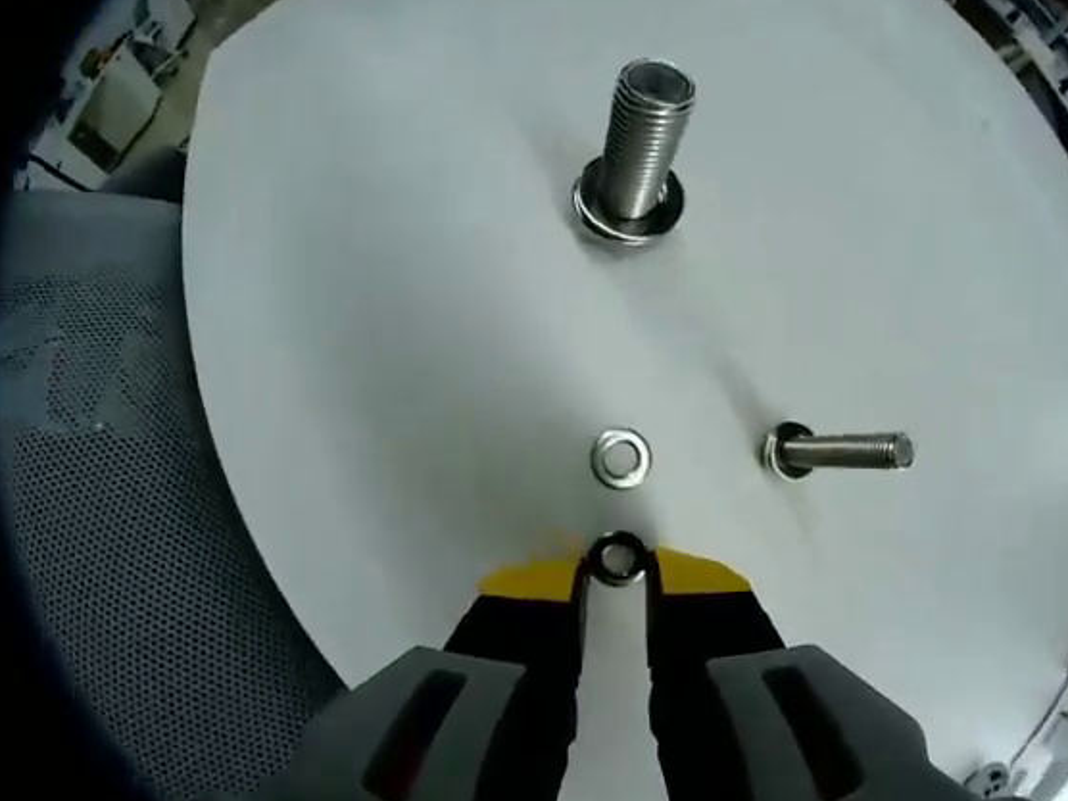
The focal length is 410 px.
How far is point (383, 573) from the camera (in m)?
0.118
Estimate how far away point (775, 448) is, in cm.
12.7
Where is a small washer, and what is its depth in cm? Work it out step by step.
Pixel: (619, 444)
Edges: (621, 429), (621, 488)
Size in pixels = 488 - 429 = 59 px
Real size ≈ 1.9 cm
Distance from the camera = focal length * real size / size in pixels = 410 * 1.9 / 59 = 13.2 cm
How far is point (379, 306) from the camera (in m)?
0.131
